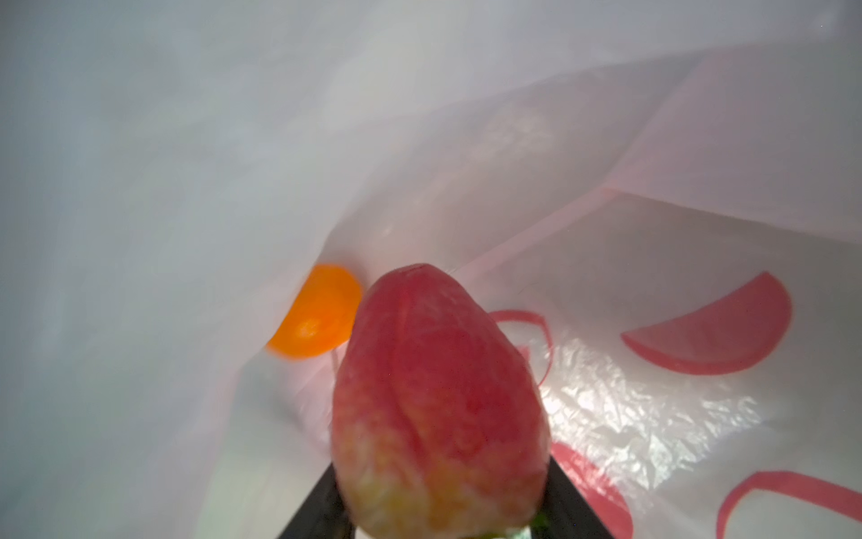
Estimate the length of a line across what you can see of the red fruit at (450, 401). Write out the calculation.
Physical size ~ 5.3 cm
Edges: (333, 401), (540, 401)
Apparent size = 540 - 333 = 207 px
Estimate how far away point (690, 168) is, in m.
0.149
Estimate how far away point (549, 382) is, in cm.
16.8
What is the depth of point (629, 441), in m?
0.152
